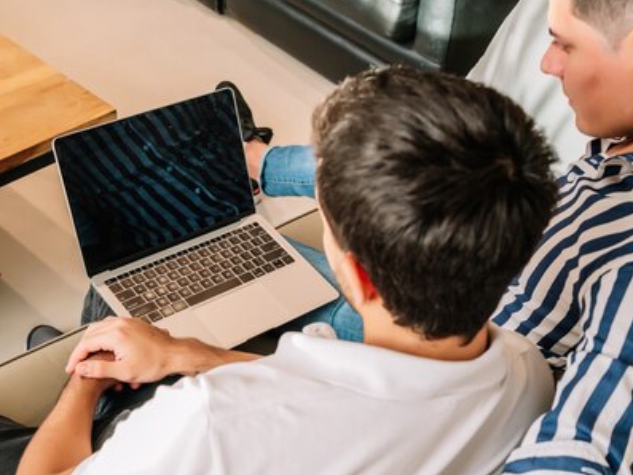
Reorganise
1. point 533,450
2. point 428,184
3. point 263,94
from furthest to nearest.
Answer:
1. point 263,94
2. point 533,450
3. point 428,184

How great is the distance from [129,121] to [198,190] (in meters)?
0.18

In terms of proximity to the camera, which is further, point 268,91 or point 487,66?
point 268,91

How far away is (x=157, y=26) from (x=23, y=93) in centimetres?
122

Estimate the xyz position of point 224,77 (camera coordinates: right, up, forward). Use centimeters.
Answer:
(-29, 50, 279)

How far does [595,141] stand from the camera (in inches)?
53.7

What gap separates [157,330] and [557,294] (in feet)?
1.83

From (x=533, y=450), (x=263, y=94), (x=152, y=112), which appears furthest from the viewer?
(x=263, y=94)

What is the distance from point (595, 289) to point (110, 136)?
795mm

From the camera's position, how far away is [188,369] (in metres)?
1.21

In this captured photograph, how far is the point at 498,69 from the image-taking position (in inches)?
66.2

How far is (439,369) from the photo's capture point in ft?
2.64

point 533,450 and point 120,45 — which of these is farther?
point 120,45

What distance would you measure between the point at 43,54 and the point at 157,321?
64.5 inches

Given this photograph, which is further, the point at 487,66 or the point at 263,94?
the point at 263,94

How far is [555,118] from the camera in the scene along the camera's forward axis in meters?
1.60

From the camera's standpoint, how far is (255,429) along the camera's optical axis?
779 mm

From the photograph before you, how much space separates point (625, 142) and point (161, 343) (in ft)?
2.41

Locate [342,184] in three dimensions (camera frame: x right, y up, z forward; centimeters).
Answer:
(2, 5, 79)

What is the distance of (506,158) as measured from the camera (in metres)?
0.79

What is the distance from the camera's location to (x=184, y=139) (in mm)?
1499

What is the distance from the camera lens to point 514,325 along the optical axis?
1.27 m

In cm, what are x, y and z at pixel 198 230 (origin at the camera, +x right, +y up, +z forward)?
(-21, 1, 158)
